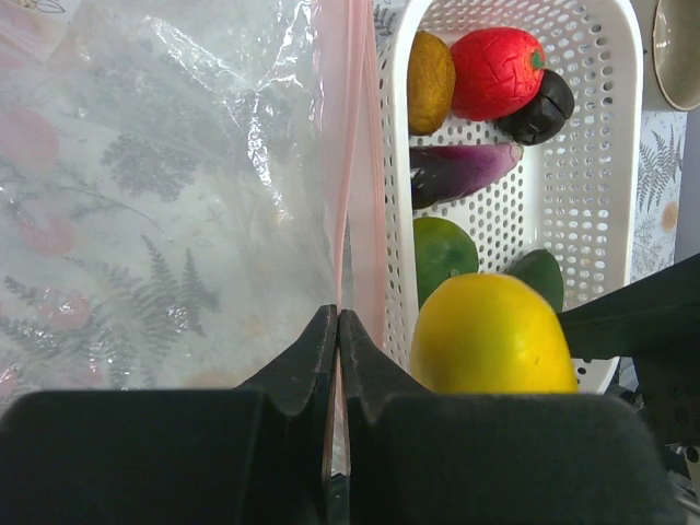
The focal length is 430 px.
For point (x=477, y=324) versus point (x=58, y=304), the deeper object is point (x=58, y=304).
From where the picture was taken, point (x=490, y=257) is about 403 mm away.
Of point (x=272, y=155) and point (x=588, y=58), the one sitting further away is point (x=588, y=58).
The distance separating point (x=230, y=51) and point (x=477, y=324) is roughly 234 mm.
